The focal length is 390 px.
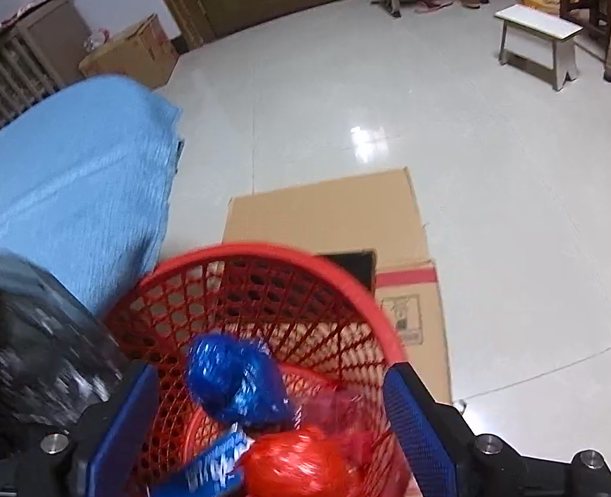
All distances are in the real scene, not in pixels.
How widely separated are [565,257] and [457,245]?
0.282 metres

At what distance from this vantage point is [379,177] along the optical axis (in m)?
0.453

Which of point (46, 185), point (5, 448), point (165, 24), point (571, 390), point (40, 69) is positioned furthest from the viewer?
point (165, 24)

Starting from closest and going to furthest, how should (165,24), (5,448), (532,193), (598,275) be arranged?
1. (5,448)
2. (598,275)
3. (532,193)
4. (165,24)

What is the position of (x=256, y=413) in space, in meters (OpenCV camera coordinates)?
(-0.031, 0.112, 0.246)

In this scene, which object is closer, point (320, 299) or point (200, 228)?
point (320, 299)

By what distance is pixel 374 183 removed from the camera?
0.450 metres

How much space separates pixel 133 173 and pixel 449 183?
909 millimetres

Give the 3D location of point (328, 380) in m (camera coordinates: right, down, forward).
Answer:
(0.019, 0.105, 0.298)

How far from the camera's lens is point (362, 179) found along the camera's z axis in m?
0.456

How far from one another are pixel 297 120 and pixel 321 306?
125.3 centimetres

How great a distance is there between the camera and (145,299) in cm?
27.1

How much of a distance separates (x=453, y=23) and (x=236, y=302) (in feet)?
6.318

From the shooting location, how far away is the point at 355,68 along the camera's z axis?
5.042 feet

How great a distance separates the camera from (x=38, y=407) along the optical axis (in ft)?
0.380

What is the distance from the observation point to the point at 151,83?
205.8 centimetres

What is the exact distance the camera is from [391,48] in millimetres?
1575

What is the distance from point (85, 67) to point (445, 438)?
2506mm

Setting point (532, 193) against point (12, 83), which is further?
point (12, 83)

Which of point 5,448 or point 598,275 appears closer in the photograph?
point 5,448

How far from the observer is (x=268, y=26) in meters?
2.217

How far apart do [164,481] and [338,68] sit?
5.482 feet

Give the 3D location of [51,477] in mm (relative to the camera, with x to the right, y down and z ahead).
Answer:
(-47, 44, 52)
